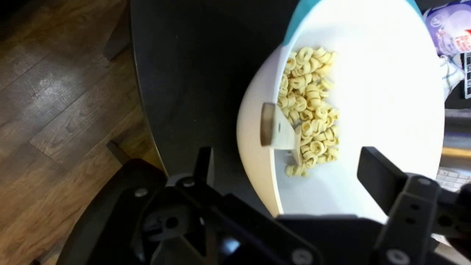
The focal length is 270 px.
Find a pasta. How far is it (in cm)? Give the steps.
Pixel: (306, 85)
Opposite edges: (307, 46), (308, 168)
Span in pixels = √((308 - 307)² + (168 - 46)²) = 122 px
Real span ≈ 17.1 cm
Distance from the camera = focal length · real span / span in pixels = 270 · 17.1 / 122 = 37.8 cm
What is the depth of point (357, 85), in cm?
38.3
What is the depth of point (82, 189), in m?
0.934
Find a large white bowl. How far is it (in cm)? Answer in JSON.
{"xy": [386, 96], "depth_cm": 37.0}
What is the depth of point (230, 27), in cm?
35.3
